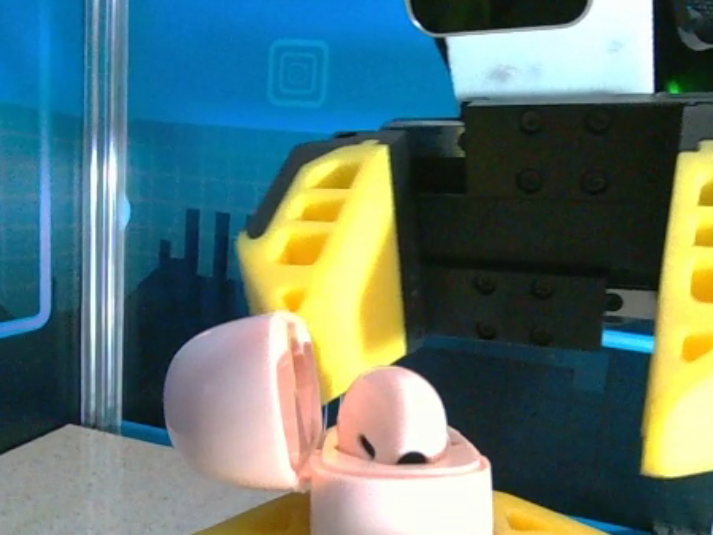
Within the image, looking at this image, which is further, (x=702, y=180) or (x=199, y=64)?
(x=199, y=64)

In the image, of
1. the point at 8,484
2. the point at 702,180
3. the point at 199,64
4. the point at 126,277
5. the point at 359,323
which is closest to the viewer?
the point at 702,180

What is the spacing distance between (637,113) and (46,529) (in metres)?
0.64

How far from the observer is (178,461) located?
749mm

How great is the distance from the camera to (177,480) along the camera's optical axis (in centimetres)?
69.9

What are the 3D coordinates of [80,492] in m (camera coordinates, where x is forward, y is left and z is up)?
(0.658, 0.294, -0.240)

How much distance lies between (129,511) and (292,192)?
592 mm

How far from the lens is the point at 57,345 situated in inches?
31.82

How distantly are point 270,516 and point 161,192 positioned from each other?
0.80m

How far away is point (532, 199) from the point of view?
0.519ft

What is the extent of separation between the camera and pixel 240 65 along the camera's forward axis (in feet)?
2.54

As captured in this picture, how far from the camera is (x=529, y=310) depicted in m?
0.17

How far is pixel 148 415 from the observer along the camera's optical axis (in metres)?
0.87

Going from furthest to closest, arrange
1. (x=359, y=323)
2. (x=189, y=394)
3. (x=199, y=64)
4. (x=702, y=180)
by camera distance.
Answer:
(x=199, y=64) → (x=359, y=323) → (x=702, y=180) → (x=189, y=394)

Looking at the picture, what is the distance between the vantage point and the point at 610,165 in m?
0.15

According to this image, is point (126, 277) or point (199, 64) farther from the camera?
point (126, 277)

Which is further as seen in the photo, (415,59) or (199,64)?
(199,64)

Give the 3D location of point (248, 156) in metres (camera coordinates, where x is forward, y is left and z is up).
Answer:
(0.782, 0.132, 0.136)

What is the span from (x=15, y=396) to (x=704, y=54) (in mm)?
791

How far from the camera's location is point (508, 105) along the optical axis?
0.15m

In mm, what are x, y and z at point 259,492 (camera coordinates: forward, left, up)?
(682, 108, -252)

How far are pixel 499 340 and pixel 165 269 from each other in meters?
0.72

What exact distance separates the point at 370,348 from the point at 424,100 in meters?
0.60
